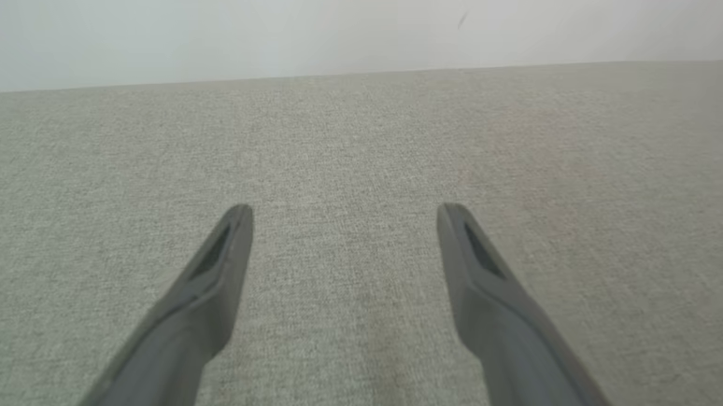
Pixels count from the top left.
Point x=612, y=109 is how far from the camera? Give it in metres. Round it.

0.32 metres

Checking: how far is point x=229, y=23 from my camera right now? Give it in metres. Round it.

0.49 metres

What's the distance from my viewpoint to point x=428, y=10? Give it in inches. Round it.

21 inches

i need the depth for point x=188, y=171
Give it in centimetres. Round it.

23 centimetres

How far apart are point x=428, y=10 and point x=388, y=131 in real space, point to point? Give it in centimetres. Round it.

31 centimetres

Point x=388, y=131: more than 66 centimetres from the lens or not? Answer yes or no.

no

